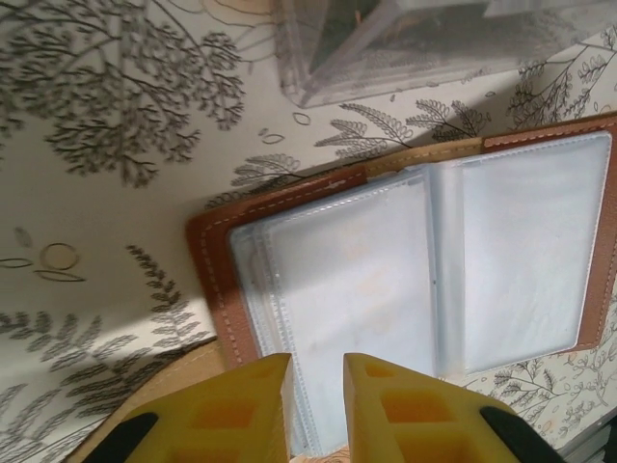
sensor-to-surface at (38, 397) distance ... 9.9 cm
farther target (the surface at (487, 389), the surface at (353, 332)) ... the surface at (487, 389)
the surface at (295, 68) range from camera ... 10.2 cm
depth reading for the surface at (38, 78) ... 7.9 cm
